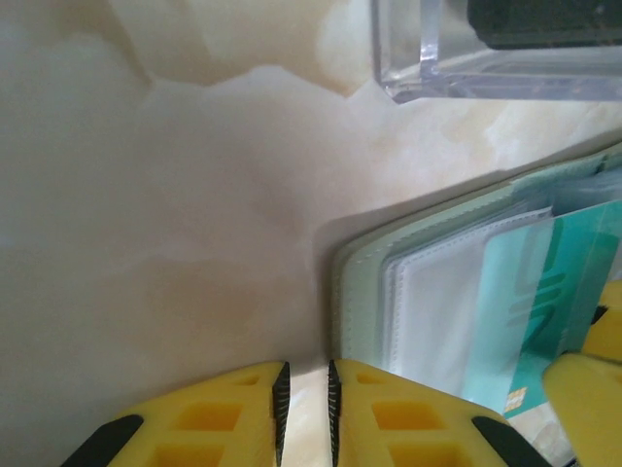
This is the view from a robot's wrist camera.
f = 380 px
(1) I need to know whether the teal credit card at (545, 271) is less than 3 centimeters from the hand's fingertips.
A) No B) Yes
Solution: A
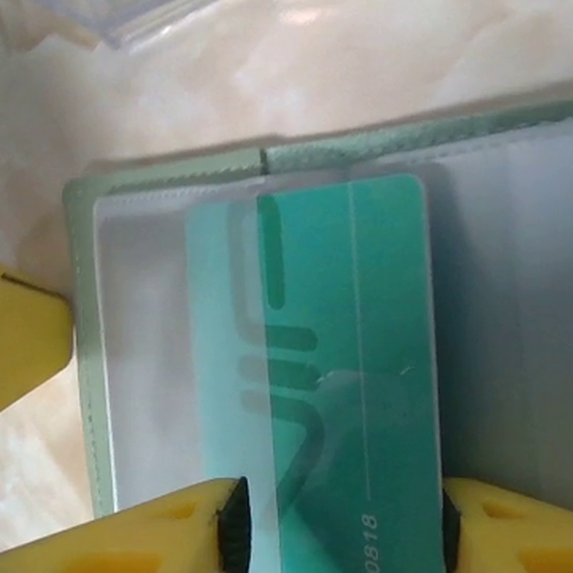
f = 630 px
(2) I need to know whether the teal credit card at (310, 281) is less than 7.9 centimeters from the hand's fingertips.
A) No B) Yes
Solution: B
